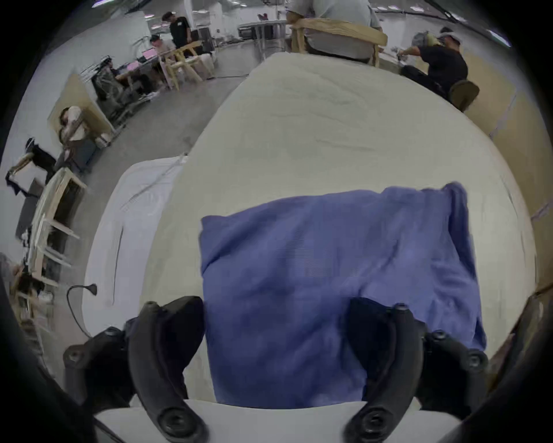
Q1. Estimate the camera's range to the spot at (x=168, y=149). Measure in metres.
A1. approximately 0.985 metres

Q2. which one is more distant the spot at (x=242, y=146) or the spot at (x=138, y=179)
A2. the spot at (x=138, y=179)

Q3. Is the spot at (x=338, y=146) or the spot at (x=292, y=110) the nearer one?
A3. the spot at (x=338, y=146)

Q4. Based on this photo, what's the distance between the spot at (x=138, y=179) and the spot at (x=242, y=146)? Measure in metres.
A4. approximately 0.451 metres

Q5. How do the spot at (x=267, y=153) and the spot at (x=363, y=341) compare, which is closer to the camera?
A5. the spot at (x=363, y=341)

